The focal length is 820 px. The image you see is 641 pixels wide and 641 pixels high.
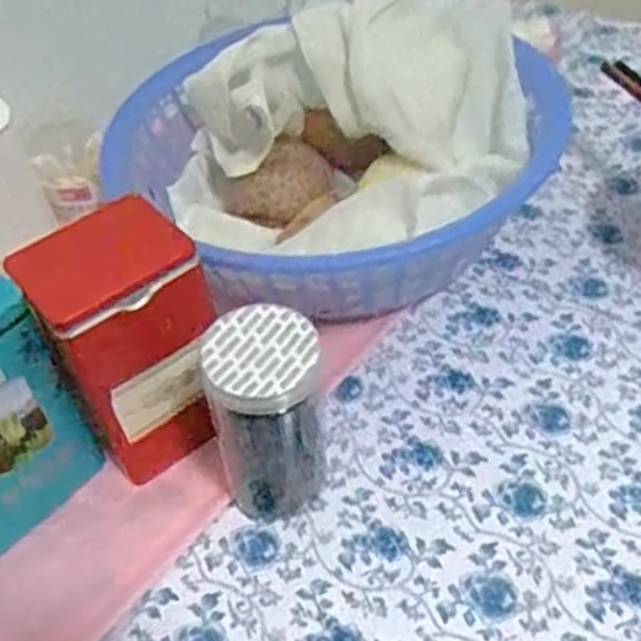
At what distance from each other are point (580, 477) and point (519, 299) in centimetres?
15.0

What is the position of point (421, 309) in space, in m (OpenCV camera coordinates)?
(0.070, -0.008, 0.569)

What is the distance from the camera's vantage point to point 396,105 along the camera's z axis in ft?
1.957

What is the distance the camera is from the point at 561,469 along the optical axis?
46.6 cm

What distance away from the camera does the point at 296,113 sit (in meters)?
0.626

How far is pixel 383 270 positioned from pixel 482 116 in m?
0.190

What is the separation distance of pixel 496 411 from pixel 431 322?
0.086m

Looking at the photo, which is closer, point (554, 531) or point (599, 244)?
point (554, 531)

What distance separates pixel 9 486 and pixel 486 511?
261mm

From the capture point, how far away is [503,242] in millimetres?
624

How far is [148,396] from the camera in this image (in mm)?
450

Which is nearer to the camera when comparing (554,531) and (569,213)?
(554,531)

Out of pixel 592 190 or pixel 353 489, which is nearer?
pixel 353 489

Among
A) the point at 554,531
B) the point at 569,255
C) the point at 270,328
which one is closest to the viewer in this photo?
the point at 270,328

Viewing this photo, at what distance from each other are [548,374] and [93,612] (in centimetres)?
30.3

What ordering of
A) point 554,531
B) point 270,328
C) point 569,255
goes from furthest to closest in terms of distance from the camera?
point 569,255, point 554,531, point 270,328

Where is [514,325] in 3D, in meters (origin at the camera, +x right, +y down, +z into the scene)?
(0.130, 0.003, 0.549)

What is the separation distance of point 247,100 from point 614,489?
0.360m

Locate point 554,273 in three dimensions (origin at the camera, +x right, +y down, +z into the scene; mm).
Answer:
(168, -34, 586)

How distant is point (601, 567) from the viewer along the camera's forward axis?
0.422 metres

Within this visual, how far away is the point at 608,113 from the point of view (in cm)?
71.8

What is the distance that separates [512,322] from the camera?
1.807 ft

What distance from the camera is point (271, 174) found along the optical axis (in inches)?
24.24
